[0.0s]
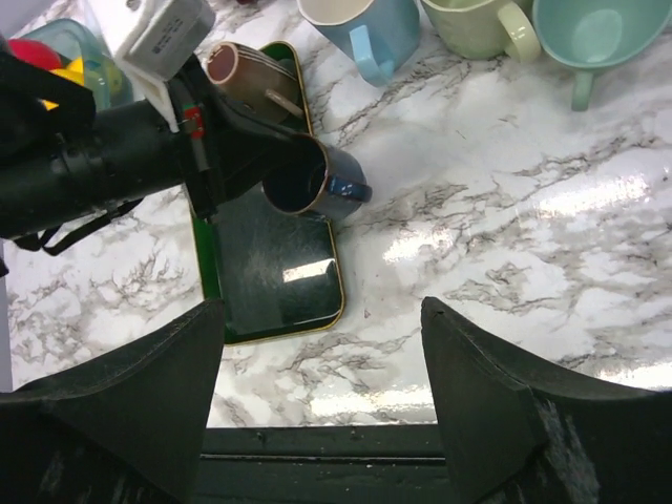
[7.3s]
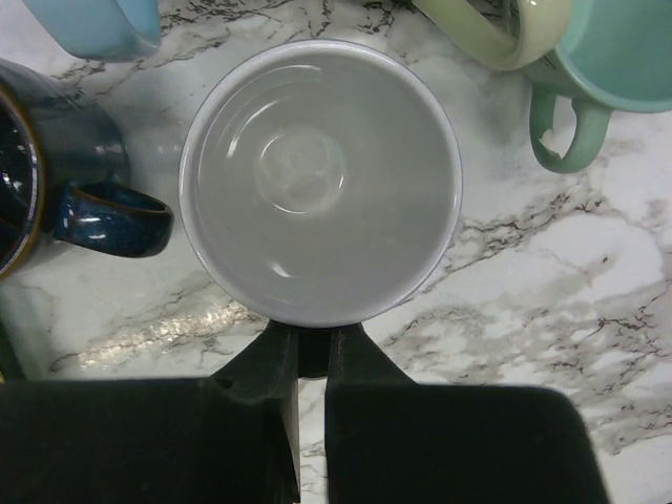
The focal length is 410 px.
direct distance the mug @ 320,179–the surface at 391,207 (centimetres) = 3.2
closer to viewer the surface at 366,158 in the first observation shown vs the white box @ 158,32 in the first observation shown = white box @ 158,32 in the first observation shown
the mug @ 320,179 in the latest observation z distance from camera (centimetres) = 14.4
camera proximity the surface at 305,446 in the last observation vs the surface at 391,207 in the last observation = surface at 391,207 in the last observation
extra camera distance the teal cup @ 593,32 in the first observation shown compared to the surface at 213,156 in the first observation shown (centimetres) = 7.3
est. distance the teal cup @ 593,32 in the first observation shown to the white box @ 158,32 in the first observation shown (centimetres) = 33.3
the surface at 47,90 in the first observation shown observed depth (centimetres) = 20.4
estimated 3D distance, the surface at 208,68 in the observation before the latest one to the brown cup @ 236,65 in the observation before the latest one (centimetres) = 3.6
